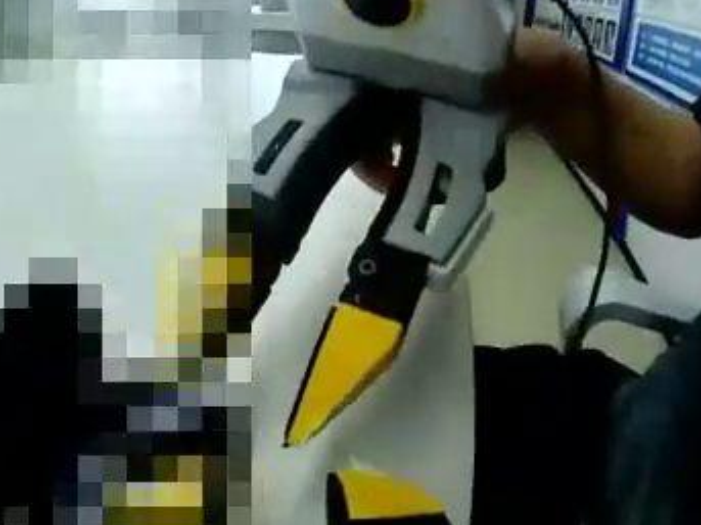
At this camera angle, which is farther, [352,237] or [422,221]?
[352,237]

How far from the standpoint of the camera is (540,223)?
1.968m

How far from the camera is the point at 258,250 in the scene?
5.77 inches

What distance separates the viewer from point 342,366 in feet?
0.419

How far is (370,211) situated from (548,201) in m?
2.211

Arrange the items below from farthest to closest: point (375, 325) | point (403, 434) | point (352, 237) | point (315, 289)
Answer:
point (352, 237), point (315, 289), point (403, 434), point (375, 325)

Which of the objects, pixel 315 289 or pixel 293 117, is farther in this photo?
pixel 315 289

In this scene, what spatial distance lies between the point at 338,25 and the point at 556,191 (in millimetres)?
2552

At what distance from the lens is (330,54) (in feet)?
0.486

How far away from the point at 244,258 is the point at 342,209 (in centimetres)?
15.0

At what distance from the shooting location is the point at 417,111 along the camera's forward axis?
153 millimetres

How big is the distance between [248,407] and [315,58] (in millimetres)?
139

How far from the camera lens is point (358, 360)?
12.8cm

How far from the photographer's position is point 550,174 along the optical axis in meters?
2.515

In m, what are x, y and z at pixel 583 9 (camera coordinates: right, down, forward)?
(1.722, -1.719, 2.307)

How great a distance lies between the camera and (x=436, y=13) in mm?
113

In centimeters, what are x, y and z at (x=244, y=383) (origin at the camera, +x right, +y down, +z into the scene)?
(-4.2, 4.9, 16.7)

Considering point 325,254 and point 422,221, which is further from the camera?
point 325,254

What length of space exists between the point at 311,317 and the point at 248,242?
0.220 feet

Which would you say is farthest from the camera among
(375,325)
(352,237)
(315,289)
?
(352,237)

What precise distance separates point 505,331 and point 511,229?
2.254ft

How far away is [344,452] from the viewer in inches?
5.82

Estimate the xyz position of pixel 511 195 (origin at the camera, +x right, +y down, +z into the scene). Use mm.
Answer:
(869, -350, 2164)
